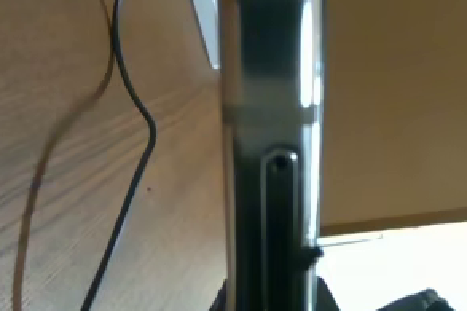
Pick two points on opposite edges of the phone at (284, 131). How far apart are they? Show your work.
True size ≈ 1.1 cm
Endpoints: (223, 131), (321, 131)
Apparent size = 321 − 223 = 98 px
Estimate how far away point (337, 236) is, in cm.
105.0
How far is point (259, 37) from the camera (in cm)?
5.4
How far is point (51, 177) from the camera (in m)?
0.29
